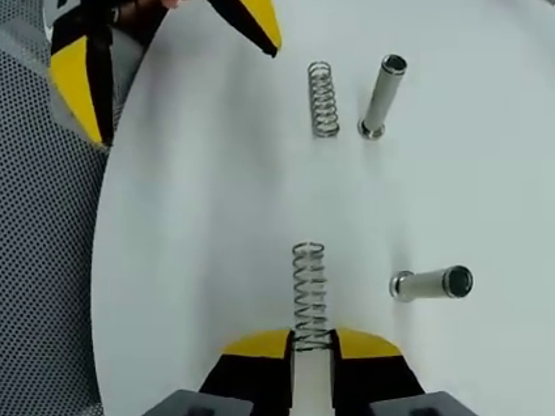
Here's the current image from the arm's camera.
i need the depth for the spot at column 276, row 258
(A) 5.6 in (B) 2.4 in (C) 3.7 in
A
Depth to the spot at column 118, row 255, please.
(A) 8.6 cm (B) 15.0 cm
B
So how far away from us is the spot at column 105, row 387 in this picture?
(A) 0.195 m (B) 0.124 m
B
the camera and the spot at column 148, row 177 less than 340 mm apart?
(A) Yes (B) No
A
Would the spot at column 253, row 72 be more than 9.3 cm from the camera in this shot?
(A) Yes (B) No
A
